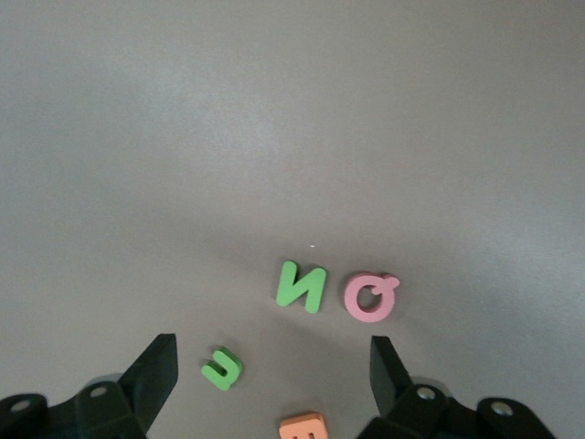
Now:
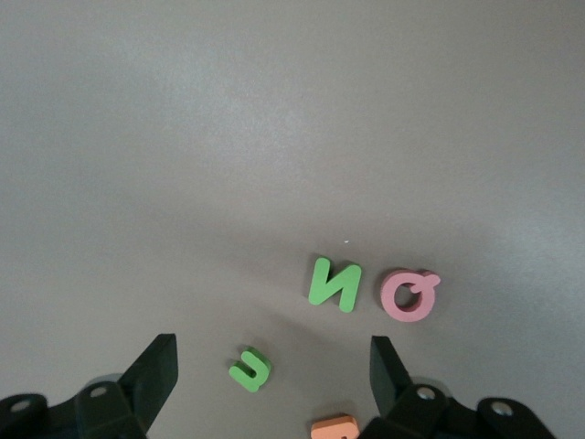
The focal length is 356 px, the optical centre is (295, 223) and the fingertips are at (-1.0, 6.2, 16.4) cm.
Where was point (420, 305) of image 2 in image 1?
[380, 306]
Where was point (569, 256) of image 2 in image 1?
[518, 260]
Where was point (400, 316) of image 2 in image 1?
[362, 317]
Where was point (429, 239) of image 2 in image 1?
[389, 243]
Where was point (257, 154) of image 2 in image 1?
[229, 163]
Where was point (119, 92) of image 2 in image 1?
[112, 99]
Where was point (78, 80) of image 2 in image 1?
[75, 86]
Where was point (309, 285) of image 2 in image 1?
[277, 287]
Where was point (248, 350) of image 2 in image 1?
[220, 350]
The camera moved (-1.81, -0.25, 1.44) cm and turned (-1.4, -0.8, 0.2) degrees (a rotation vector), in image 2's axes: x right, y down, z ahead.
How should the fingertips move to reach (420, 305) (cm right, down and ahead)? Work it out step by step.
Same point in image 1: (380, 306)
Lens distortion: small
With the camera's turn undone = (380, 306) rotated by (1.4, 0.8, -0.2) degrees = (385, 297)
Shift in x = 385 - 420 = -35 px
Pixels from centre = 385 - 295 = 90 px
Depth = (focal length * move right - pixels from centre * move ahead) / shift = (356 * (-1.81) - 90 * 1.44) / (-35) = (-644.36 - 129.6) / (-35) = -773.96 / (-35) = 22.1 cm
Right of the camera = (x - centre x) * depth / focal length = (420 - 295) * 22.1 / 356 = 7.8 cm
Down from the camera = (y - centre y) * depth / focal length = (305 - 223) * 22.1 / 356 = 5.1 cm
From the fingertips = (right, down, depth) - fingertips = (7.8, 5.1, 22.1) - (-1.0, 6.2, 16.4) = (8.8, -1.1, 5.7) cm
If I closed now, would that point be between the fingertips? no
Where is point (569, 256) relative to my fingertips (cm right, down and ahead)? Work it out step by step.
Same point in image 1: (518, 260)
Lens distortion: small
With the camera's turn undone = (518, 260) rotated by (1.4, 0.8, -0.2) degrees = (525, 251)
Shift in x = 525 - 569 = -44 px
Pixels from centre = 525 - 295 = 230 px
Depth = (focal length * move right - pixels from centre * move ahead) / shift = (356 * (-1.81) - 230 * 1.44) / (-44) = (-644.36 - 331.2) / (-44) = -975.56 / (-44) = 22.2 cm
Right of the camera ≈ 17.4 cm
Down from the camera ≈ 2.1 cm
From the fingertips = (right, down, depth) - fingertips = (17.4, 2.1, 22.2) - (-1.0, 6.2, 16.4) = (18.4, -4.1, 5.8) cm
If I closed now, would that point be between the fingertips? no
